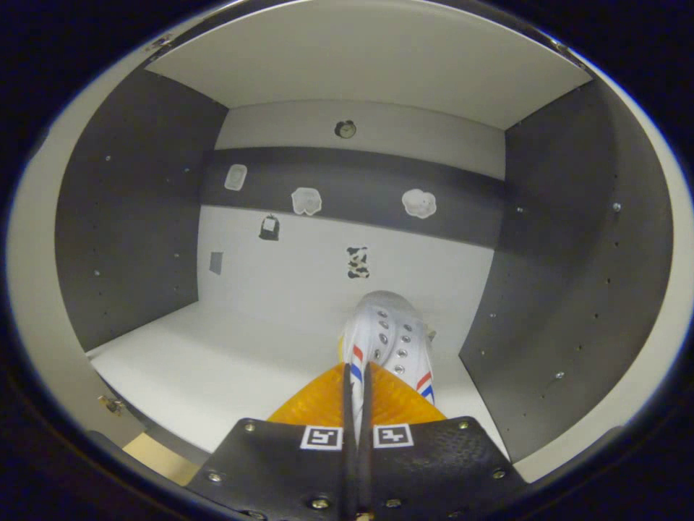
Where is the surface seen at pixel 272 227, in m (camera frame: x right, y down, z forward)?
(-0.117, -0.059, 0.346)

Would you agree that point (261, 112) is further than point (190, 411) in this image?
Yes

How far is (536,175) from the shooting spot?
0.619 ft

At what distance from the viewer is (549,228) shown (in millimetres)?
167

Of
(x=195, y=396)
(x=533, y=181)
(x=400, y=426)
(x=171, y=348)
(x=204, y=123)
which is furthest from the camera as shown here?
(x=204, y=123)

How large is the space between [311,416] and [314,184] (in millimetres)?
321

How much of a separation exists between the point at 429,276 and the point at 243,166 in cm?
36.3

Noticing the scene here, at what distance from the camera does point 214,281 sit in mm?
381

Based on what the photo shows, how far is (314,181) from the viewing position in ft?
1.060

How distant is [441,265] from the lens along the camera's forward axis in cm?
32.4

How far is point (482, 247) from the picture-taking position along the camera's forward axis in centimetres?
30.8

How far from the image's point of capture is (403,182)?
30.7 cm

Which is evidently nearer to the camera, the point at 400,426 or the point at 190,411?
the point at 400,426

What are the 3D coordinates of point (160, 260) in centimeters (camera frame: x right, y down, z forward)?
(-30.1, -0.3, 28.4)

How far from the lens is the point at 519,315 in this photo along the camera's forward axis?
199 millimetres

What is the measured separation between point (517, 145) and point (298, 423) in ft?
1.338

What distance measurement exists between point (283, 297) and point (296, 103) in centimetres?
37.9

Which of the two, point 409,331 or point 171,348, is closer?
point 409,331

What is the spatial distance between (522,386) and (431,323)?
206mm

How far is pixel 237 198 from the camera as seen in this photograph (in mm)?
342

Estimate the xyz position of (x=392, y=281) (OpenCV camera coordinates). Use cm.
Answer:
(6.8, 3.5, 34.0)

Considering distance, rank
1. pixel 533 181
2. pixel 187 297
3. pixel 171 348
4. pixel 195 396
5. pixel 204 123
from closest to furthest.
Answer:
pixel 195 396
pixel 533 181
pixel 171 348
pixel 204 123
pixel 187 297

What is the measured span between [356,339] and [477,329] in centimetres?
24.5
